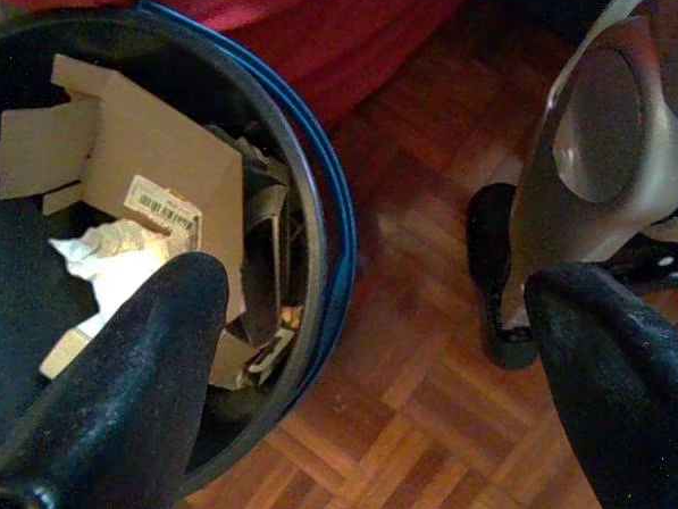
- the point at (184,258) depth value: 9 cm
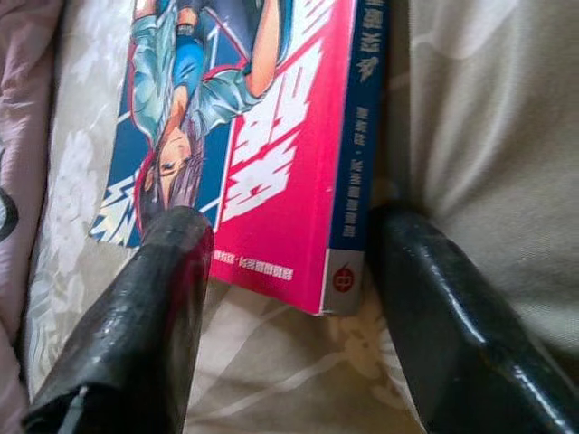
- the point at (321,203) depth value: 9 cm
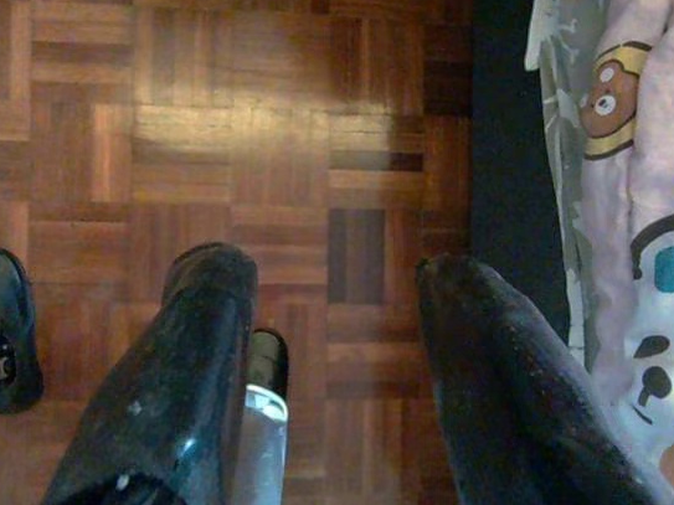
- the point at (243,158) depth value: 65 cm
